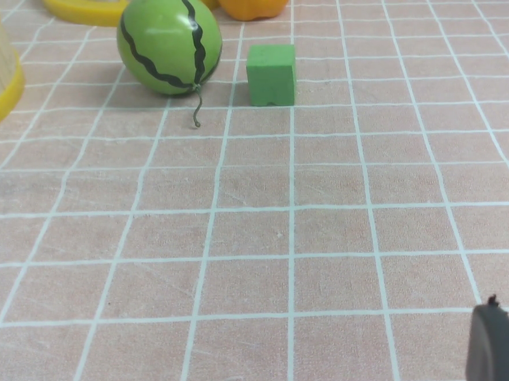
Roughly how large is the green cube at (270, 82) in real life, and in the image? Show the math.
Actual size ≈ 4.7 cm
Edge pixels: (270, 44), (271, 104)
Size in pixels = √((271 - 270)² + (104 - 44)²) = 60 px
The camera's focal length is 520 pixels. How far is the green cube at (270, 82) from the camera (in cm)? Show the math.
Depth = focal length × actual size / size in pixels = 520 × 4.7 / 60 = 40.7 cm
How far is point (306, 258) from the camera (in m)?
0.29
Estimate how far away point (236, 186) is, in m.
0.34
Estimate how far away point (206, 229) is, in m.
0.31
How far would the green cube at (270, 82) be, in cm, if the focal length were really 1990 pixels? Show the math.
Depth = focal length × actual size / size in pixels = 1990 × 4.7 / 60 = 155.9 cm
